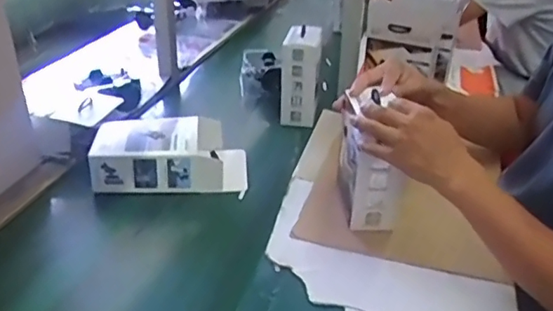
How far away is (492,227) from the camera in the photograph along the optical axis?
2.150 ft

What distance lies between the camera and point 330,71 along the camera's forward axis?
1521 mm

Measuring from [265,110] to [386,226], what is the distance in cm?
57.4

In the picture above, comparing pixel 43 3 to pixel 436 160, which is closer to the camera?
pixel 436 160

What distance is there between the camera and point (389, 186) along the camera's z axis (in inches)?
31.01

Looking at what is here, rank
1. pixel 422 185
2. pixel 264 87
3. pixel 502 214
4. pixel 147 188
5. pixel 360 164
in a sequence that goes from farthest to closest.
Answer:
pixel 264 87 > pixel 147 188 > pixel 360 164 > pixel 422 185 > pixel 502 214

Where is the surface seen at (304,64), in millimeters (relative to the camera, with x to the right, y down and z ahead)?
(58, -187, 1127)

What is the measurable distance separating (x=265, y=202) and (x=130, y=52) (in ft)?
3.096

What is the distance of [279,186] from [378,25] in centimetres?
40.2

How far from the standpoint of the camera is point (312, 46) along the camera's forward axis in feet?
3.669

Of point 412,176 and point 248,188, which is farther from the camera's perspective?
point 248,188

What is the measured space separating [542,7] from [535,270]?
4.124 feet

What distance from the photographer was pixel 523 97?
0.952 meters

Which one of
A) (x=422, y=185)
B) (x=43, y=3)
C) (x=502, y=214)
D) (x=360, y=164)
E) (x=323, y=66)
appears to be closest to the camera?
(x=502, y=214)

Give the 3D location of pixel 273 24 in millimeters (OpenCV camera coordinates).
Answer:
(-12, -495, 2074)

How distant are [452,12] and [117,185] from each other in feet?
2.412

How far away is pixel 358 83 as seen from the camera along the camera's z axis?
2.759ft

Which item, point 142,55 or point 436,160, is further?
point 142,55

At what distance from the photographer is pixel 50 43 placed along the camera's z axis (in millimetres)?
2192

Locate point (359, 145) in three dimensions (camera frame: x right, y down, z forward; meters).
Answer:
(0.117, -0.014, 0.779)

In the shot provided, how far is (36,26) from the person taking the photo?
211.9 cm

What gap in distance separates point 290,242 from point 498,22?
1.243 m

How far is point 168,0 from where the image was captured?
1289mm
